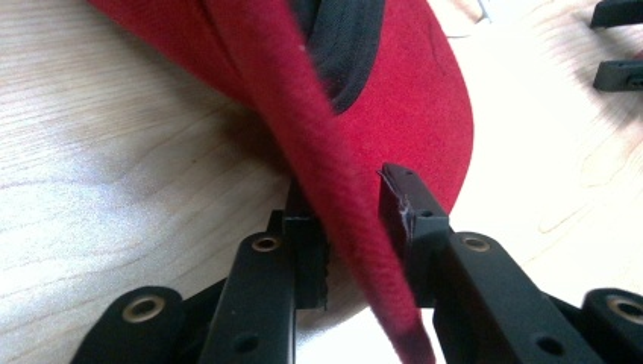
From this vantage point, how far off is the red cap at 410,97?
17.7 cm

From this vantage point, how far off is the spot at pixel 67,269?
10.2 cm

From this vantage point, how far off is the spot at pixel 231,196?
12.9 cm

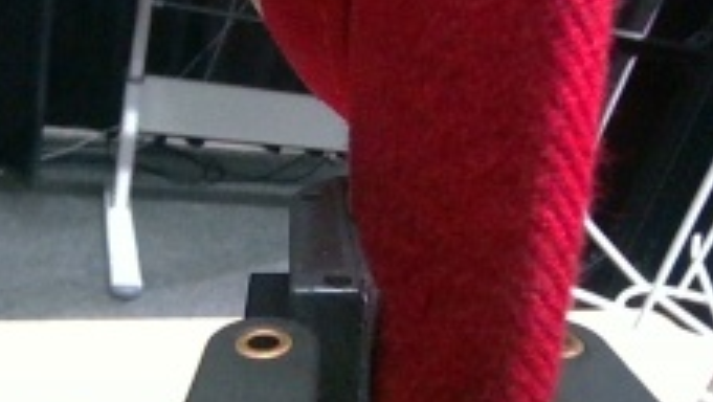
From this vantage point, how far off is the thick red fabric at 472,152?
6.5 cm

From this vantage point, how far off is the spot at pixel 237,186?
207.7 cm

From this vantage point, how far off is the spot at pixel 64,224?
164.4 cm

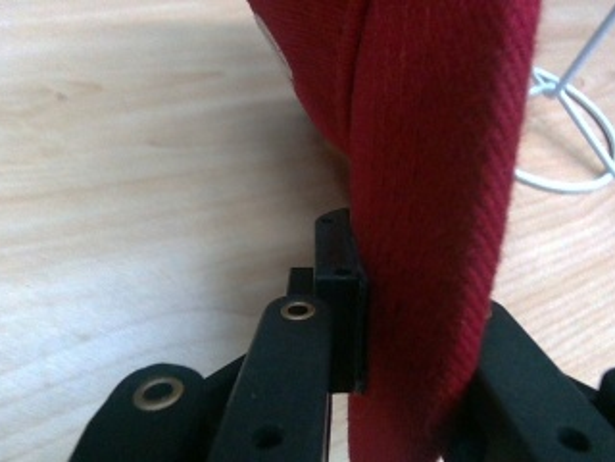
From this vantage point, how far off is the red brim at 429,193?
6.3 cm

From this vantage point, how far off is the spot at pixel 310,166?
23.2 cm

From this vantage point, how far off is the spot at pixel 592,68?
36.4 cm

